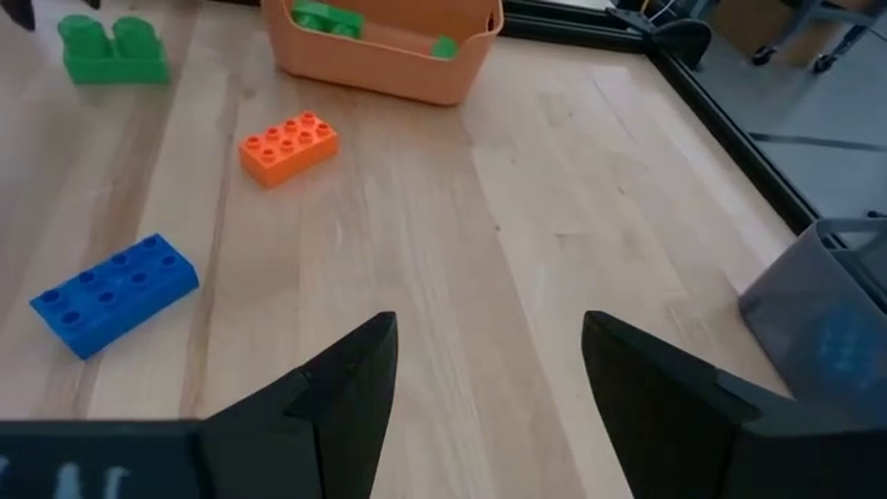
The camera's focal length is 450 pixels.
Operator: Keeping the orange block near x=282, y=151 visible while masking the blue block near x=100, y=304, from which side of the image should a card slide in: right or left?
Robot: left
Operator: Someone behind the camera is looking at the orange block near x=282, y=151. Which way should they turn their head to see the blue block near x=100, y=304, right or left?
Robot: left
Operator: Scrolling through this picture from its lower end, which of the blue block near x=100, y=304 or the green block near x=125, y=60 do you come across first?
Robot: the blue block
